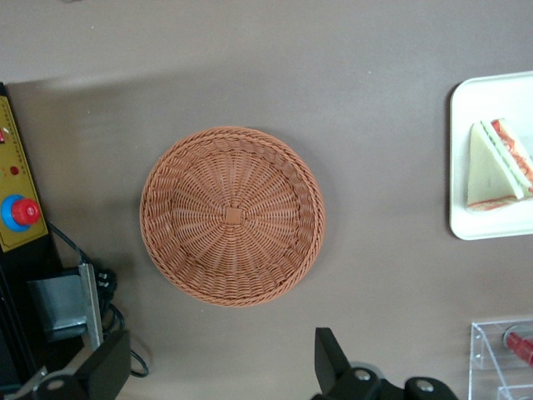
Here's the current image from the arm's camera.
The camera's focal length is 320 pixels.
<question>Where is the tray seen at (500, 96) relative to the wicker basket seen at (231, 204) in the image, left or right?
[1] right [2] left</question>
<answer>1</answer>
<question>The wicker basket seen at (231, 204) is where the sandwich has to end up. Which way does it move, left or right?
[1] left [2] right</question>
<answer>1</answer>
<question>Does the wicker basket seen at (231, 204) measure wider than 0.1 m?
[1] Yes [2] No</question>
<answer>1</answer>
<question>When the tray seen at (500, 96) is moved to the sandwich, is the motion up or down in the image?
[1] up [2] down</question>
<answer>2</answer>
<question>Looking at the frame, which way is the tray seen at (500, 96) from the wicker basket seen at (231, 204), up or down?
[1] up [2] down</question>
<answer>1</answer>
